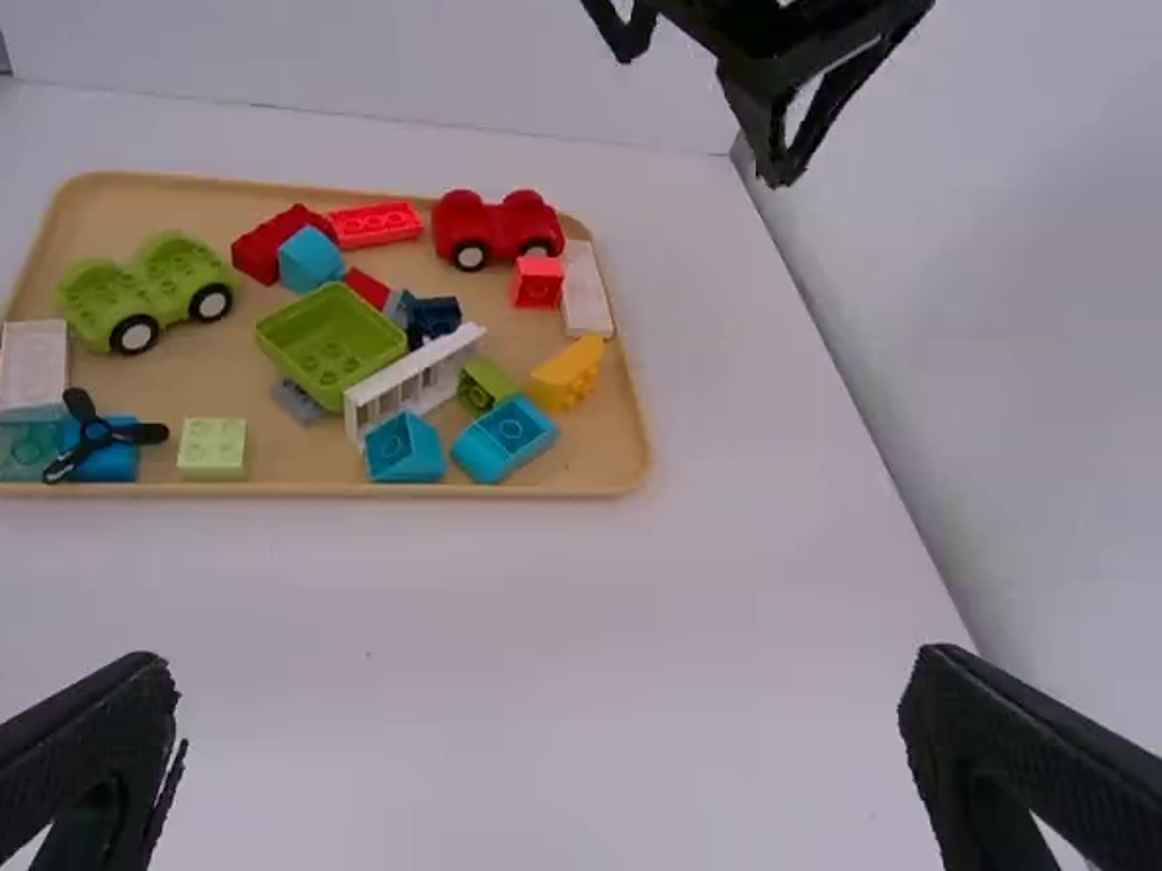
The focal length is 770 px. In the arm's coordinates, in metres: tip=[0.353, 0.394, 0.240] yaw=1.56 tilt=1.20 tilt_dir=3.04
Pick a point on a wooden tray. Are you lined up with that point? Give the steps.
Wooden tray: at (557, 483)
Going straight down, the gripper lands: below the image
Gap right in the image ≈ 0.066 m
Gap up in the image ≈ 0.237 m
Image right, in the arm's axes = (cos(yaw), sin(yaw)) = (cos(1.56), sin(1.56)) = (0.011, 1.000)
Image up, in the arm's axes = (-sin(yaw), cos(yaw)) = (-1.000, 0.011)
Move = gap right × image right + gap up × image up = 0.066 × (0.011, 1.000) + 0.237 × (-1.000, 0.011) = (-0.236, 0.069) m
Goal = tip + move = (0.353, 0.394) + (-0.236, 0.069) = (0.117, 0.463) m
Length of the move = √((-0.236)² + 0.069²) = 0.246 m
Lined up (within 0.02 m)? 0.246 ≥ 0.02, so no
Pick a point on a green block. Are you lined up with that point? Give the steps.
Green block: at (332, 342)
Going straight down, the gripper lands: below the image
Gap right in the image ≈ -0.075 m
Gap up in the image ≈ 0.297 m
Image right, in the arm's axes = (cos(yaw), sin(yaw)) = (cos(1.56), sin(1.56)) = (0.011, 1.000)
Image up, in the arm's axes = (-sin(yaw), cos(yaw)) = (-1.000, 0.011)
Move = gap right × image right + gap up × image up = -0.075 × (0.011, 1.000) + 0.297 × (-1.000, 0.011) = (-0.298, -0.072) m
Goal = tip + move = (0.353, 0.394) + (-0.298, -0.072) = (0.055, 0.322) m
Length of the move = √((-0.298)² + (-0.072)²) = 0.307 m
Lined up (within 0.02 m)? 0.307 ≥ 0.02, so no
